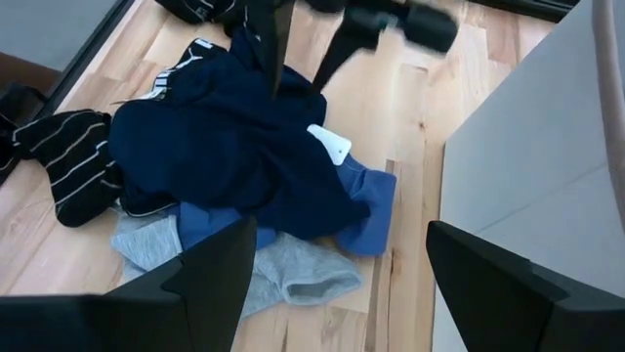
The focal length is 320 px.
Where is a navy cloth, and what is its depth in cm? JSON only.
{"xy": [213, 146], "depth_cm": 29.2}
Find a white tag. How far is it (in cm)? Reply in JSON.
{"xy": [337, 145], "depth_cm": 34.4}
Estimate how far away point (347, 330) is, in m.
0.280
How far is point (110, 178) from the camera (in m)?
0.278
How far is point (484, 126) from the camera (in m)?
0.292
